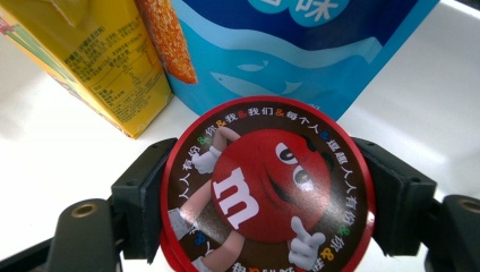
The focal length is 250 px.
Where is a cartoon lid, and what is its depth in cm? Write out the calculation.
Pixel: (266, 187)
Edge pixels: (162, 183), (371, 183)
Size in the image = 371 - 162 = 209 px
Real size ≈ 6.5 cm
Depth = focal length · real size / size in the image = 250 · 6.5 / 209 = 7.8 cm
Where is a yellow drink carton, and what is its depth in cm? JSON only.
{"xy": [90, 62], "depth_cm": 9.9}
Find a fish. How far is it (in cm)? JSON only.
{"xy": [294, 51], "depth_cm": 8.9}
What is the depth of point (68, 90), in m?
0.17
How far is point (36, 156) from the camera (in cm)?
15.5
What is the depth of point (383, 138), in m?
0.16
